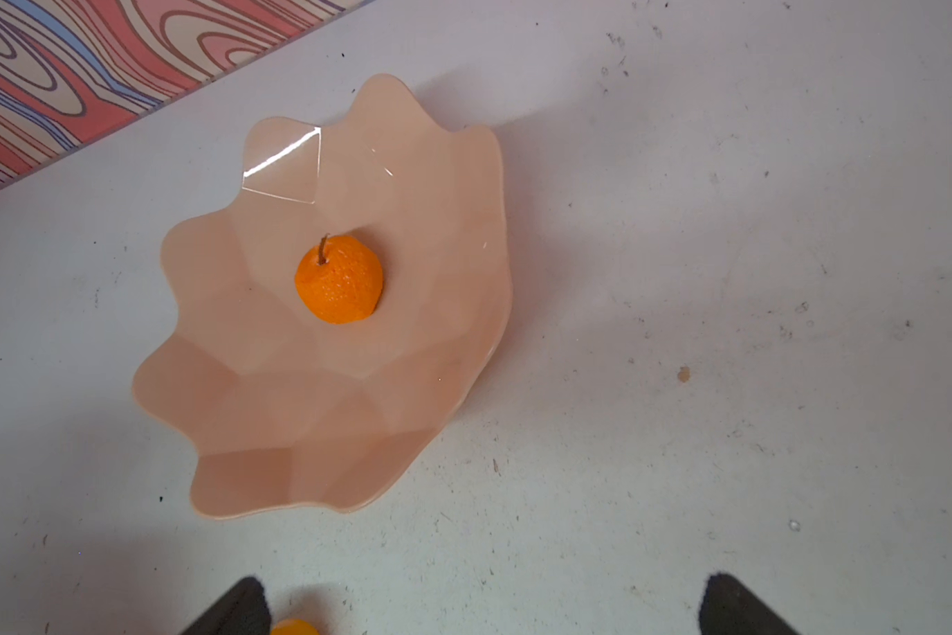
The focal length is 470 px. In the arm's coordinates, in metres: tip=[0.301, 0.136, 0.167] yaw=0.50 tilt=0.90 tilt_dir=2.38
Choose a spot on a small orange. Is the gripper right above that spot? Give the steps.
Small orange: at (340, 275)
Spot straight below the gripper: (591, 560)
Gap right in the picture: about -0.132 m
Gap up in the picture: about 0.152 m
Picture right, in the arm's axes = (cos(yaw), sin(yaw)) = (cos(0.50), sin(0.50)) = (0.878, 0.479)
Picture up, in the arm's axes = (-sin(yaw), cos(yaw)) = (-0.479, 0.878)
Move = gap right * picture right + gap up * picture up = -0.132 * (0.878, 0.479) + 0.152 * (-0.479, 0.878) = (-0.189, 0.070) m
New position = tip + move = (0.301, 0.136) + (-0.189, 0.070) = (0.112, 0.206) m
Distance to move = sqrt((-0.189)^2 + 0.070^2) = 0.202 m
Lined up (within 0.02 m)? 0.202 >= 0.02, so no
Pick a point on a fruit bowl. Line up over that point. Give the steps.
Fruit bowl: at (308, 405)
Spot straight below the gripper: (591, 560)
Gap right in the picture: about -0.171 m
Gap up in the picture: about 0.085 m
Picture right, in the arm's axes = (cos(yaw), sin(yaw)) = (cos(0.50), sin(0.50)) = (0.878, 0.479)
Picture up, in the arm's axes = (-sin(yaw), cos(yaw)) = (-0.479, 0.878)
Move = gap right * picture right + gap up * picture up = -0.171 * (0.878, 0.479) + 0.085 * (-0.479, 0.878) = (-0.191, -0.007) m
New position = tip + move = (0.301, 0.136) + (-0.191, -0.007) = (0.110, 0.129) m
Distance to move = sqrt((-0.191)^2 + (-0.007)^2) = 0.191 m
Lined up before the move (within 0.02 m)? 0.191 >= 0.02, so no
